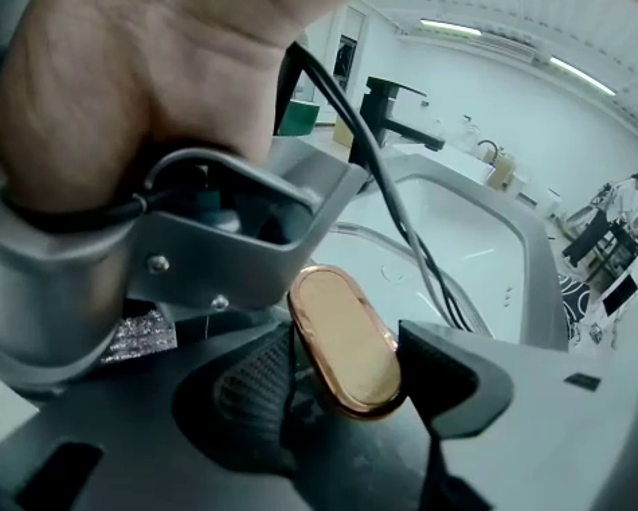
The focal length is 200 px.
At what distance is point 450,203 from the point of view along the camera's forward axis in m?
0.411

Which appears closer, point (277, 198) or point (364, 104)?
point (277, 198)

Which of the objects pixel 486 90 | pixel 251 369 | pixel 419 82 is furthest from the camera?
pixel 419 82

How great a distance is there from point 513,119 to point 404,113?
7.927 feet

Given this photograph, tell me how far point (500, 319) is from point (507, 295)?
55mm

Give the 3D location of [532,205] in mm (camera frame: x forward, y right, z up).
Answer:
(2568, 4090, 831)

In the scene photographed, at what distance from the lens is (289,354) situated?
78mm

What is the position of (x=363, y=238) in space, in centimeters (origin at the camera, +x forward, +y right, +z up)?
(23.6, 5.2, 1.9)

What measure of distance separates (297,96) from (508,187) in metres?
4.403

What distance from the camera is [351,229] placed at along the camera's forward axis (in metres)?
0.239

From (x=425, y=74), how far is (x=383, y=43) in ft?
3.825

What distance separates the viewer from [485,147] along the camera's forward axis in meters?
2.810

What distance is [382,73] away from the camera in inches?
130.56

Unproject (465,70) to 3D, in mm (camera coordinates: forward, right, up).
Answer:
(2391, 2870, 3665)

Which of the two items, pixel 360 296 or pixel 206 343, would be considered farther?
pixel 360 296

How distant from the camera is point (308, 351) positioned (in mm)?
84

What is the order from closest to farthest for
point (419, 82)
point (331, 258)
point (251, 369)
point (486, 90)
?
point (251, 369) → point (331, 258) → point (486, 90) → point (419, 82)

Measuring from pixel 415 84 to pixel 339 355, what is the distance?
5435mm

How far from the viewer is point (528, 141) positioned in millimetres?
2214

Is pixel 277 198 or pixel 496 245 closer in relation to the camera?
pixel 277 198

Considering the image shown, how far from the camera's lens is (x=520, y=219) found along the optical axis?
0.369 metres

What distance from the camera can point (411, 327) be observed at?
0.068 m

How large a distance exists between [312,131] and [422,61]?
312.6 centimetres
